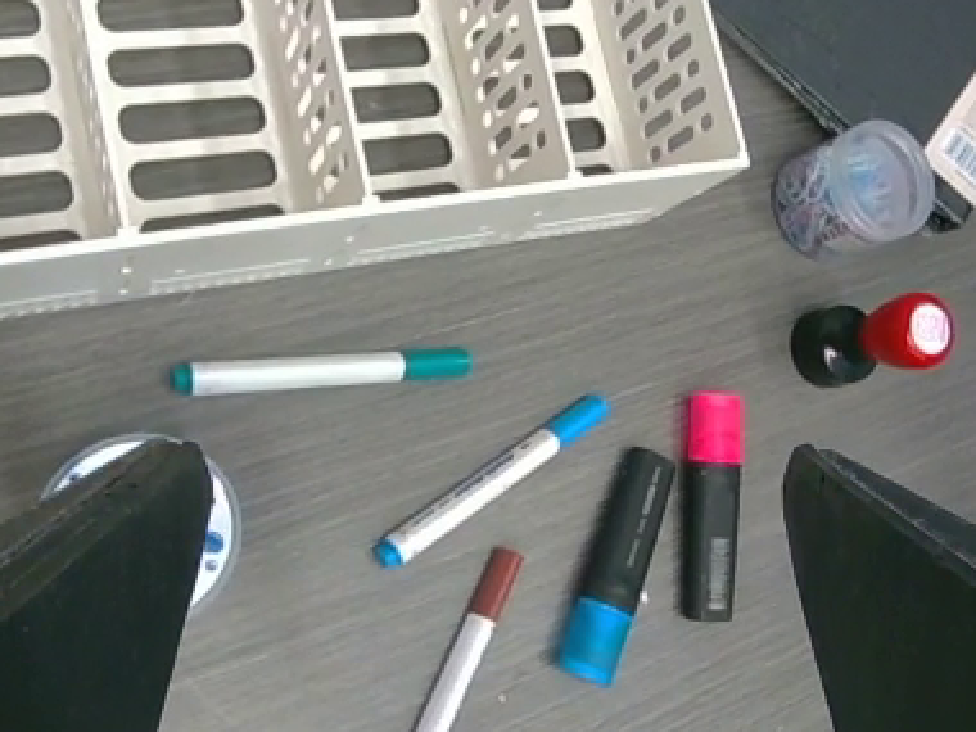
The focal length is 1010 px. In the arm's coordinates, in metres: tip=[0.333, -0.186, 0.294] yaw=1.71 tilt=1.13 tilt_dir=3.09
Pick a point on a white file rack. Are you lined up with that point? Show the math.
White file rack: pixel (168, 6)
Where the gripper would land, going straight down: (237, 520)
Offset right in the picture ≈ -0.041 m
Offset up in the picture ≈ 0.209 m
Picture right, in the arm's axes = (cos(yaw), sin(yaw)) = (cos(1.71), sin(1.71)) = (-0.139, 0.990)
Picture up, in the arm's axes = (-sin(yaw), cos(yaw)) = (-0.990, -0.139)
Move = offset right · picture right + offset up · picture up = -0.041 · (-0.139, 0.990) + 0.209 · (-0.990, -0.139) = (-0.201, -0.070) m
Target = tip + move = (0.333, -0.186) + (-0.201, -0.070) = (0.132, -0.256) m
Length of the move = √((-0.201)² + (-0.070)²) = 0.213 m
Lined up (within 0.02 m)? 0.213 ≥ 0.02, so no
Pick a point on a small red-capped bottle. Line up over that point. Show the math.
Small red-capped bottle: pixel (841, 340)
Where the gripper would land, going straight down: (237, 520)
Offset right in the picture ≈ 0.278 m
Offset up in the picture ≈ 0.089 m
Picture right, in the arm's axes = (cos(yaw), sin(yaw)) = (cos(1.71), sin(1.71)) = (-0.139, 0.990)
Picture up, in the arm's axes = (-sin(yaw), cos(yaw)) = (-0.990, -0.139)
Move = offset right · picture right + offset up · picture up = 0.278 · (-0.139, 0.990) + 0.089 · (-0.990, -0.139) = (-0.127, 0.263) m
Target = tip + move = (0.333, -0.186) + (-0.127, 0.263) = (0.206, 0.077) m
Length of the move = √((-0.127)² + 0.263²) = 0.292 m
Lined up before moving (within 0.02 m)? 0.292 ≥ 0.02, so no
